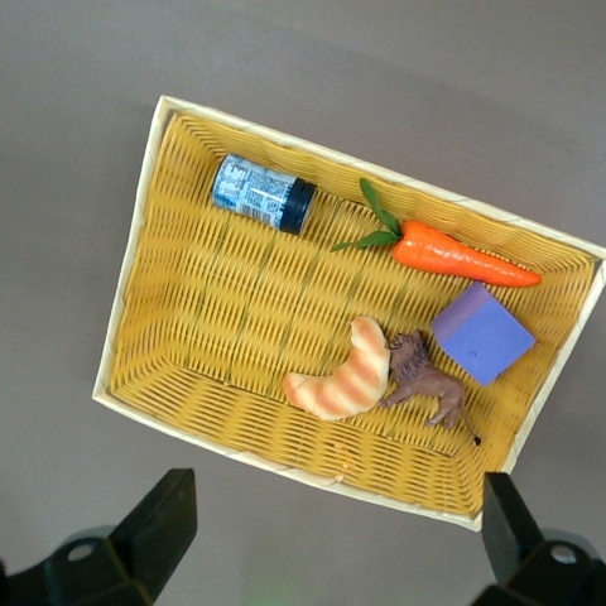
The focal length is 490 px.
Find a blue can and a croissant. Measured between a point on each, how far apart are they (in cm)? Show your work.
Blue can: at (270, 196), depth ≈ 40.0 cm
Croissant: at (352, 390), depth ≈ 46.3 cm
Gap across the image ≈ 18.2 cm
Depth gap = 46.3 − 40.0 = 6.3 cm
Total distance = √(gap across the image² + depth gap²) = √(18.2² + 6.3²) = 19.3 cm
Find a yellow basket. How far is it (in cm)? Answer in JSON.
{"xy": [229, 303], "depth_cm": 47.7}
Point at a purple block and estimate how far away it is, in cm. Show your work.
Pixel: (476, 328)
Opposite edges: (451, 304), (508, 365)
Size in the image = √((508 − 451)² + (365 − 304)²) = 83 px
Physical size ≈ 7.6 cm
Distance from the camera = focal length × physical size / size in the image = 490 × 7.6 / 83 = 44.9 cm
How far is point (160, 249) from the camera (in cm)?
43.1
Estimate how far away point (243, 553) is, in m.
0.560
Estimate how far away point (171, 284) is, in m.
0.466
